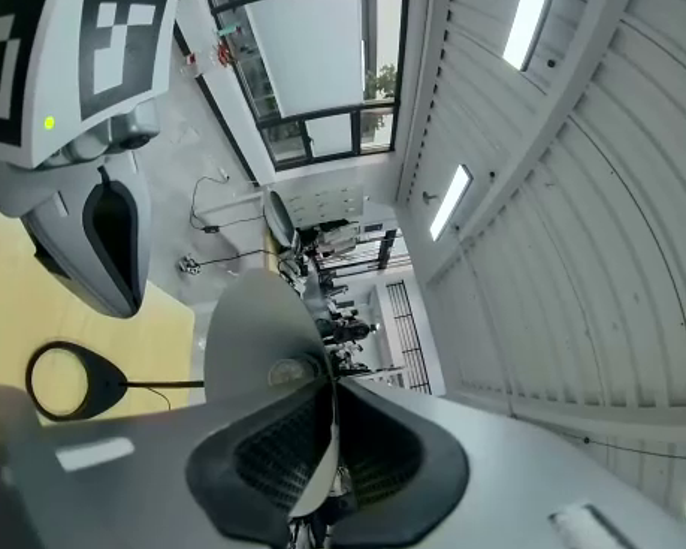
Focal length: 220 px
Say the depth of the surface at (x=458, y=151). (in centimeters) Say it as you would aloud.
=> nine hundred seventy centimetres
i need the depth for the surface at (x=495, y=208)
(in centimeters) Say it as you would aloud.
=> eight hundred centimetres
Is the surface at (x=493, y=97) further away from the camera than the surface at (x=452, y=87)?
=> no
What's the camera depth reading for the surface at (x=299, y=133) in centimeters? Say it as you would aloud.
=> one thousand one hundred fifty-five centimetres
i need the depth for the surface at (x=481, y=174)
(in centimeters) Say it as you would aloud.
=> eight hundred fifty-seven centimetres
